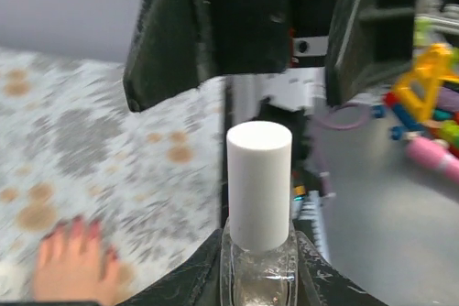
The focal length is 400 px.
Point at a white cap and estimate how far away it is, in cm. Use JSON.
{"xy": [258, 139], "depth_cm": 9.2}
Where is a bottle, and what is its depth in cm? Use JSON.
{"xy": [258, 256], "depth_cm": 10.6}
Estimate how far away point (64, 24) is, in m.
0.723
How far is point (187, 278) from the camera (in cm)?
9.6
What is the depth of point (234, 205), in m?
0.100
